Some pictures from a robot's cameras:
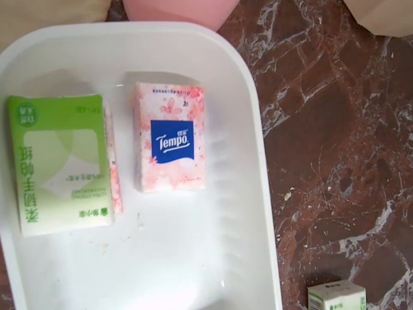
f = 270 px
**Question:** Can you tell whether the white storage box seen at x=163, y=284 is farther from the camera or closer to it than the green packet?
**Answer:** farther

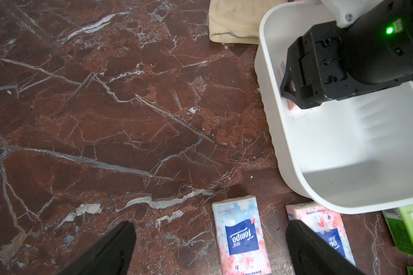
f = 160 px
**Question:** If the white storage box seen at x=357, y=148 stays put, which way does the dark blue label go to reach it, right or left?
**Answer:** right

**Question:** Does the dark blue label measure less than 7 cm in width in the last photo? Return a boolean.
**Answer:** true

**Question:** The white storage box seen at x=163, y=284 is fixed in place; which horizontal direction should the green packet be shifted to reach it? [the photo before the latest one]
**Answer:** right

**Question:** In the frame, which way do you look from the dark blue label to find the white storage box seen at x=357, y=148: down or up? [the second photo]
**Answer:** up

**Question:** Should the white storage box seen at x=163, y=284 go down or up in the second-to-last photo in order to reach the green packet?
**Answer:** up

